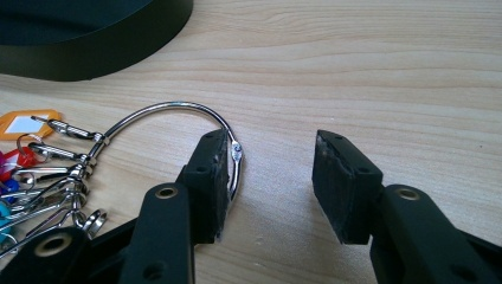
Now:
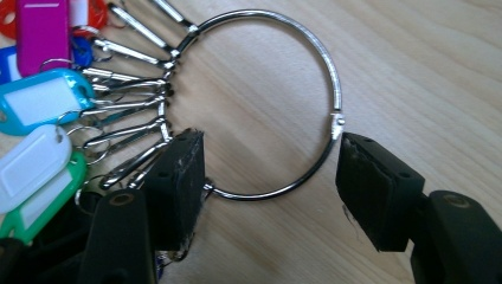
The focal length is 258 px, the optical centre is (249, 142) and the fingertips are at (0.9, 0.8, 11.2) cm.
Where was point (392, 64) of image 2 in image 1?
[271, 96]
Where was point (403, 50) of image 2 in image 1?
[275, 84]
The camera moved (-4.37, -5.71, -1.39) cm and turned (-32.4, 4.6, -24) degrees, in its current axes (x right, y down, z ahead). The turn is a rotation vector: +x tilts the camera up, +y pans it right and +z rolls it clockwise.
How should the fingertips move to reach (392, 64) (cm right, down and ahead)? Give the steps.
Match in image 1: (271, 96)
Lens distortion: small
Without the rotation = (271, 96) rotated by (32.4, -4.6, 24) degrees = (313, -73)
Disparity in y = -73 - 64 = -137 px
Pixels from centre = -73 - 142 = -215 px
Depth = (focal length · move down - pixels from centre · move ahead) / disparity = (258 · (-5.71) - (-215) · (-1.39)) / (-137) = (-1473.18 - 298.85) / (-137) = -1772.03 / (-137) = 12.9 cm
Right of the camera = (x - centre x) · depth / focal length = (392 - 249) · 12.9 / 258 = 7.2 cm
Down from the camera = (y - centre y) · depth / focal length = (64 - 142) · 12.9 / 258 = -3.9 cm
Offset = (right, down, depth) - fingertips = (7.2, -3.9, 12.9) - (0.9, 0.8, 11.2) = (6.3, -4.7, 1.7) cm
Would the fingertips close on that exact spot? no
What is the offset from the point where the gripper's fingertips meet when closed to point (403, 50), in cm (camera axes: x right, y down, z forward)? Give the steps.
Match in image 1: (275, 84)
Lens distortion: small
Without the rotation = (275, 84) rotated by (32.4, -4.6, 24) degrees = (326, -89)
Disparity in y = -89 - 50 = -139 px
Pixels from centre = -89 - 142 = -231 px
Depth = (focal length · move down - pixels from centre · move ahead) / disparity = (258 · (-5.71) - (-231) · (-1.39)) / (-139) = (-1473.18 - 321.09) / (-139) = -1794.27 / (-139) = 12.9 cm
Right of the camera = (x - centre x) · depth / focal length = (403 - 249) · 12.9 / 258 = 7.7 cm
Down from the camera = (y - centre y) · depth / focal length = (50 - 142) · 12.9 / 258 = -4.6 cm
Offset = (right, down, depth) - fingertips = (7.7, -4.6, 12.9) - (0.9, 0.8, 11.2) = (6.8, -5.4, 1.7) cm
Would the fingertips close on that exact spot? no
